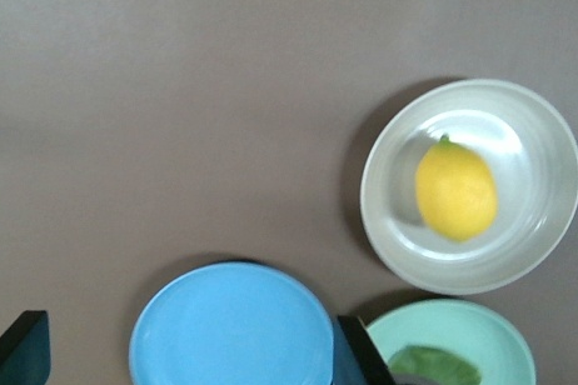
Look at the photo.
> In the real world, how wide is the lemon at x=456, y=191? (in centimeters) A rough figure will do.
about 7 centimeters
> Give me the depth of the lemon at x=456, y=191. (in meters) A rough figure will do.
about 0.40 meters
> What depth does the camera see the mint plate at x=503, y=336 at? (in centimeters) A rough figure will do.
about 47 centimeters
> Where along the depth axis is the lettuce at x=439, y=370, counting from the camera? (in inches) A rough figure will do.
about 19 inches
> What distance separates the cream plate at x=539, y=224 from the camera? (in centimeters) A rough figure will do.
about 45 centimeters
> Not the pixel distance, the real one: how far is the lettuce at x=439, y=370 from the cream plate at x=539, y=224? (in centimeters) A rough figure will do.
about 17 centimeters
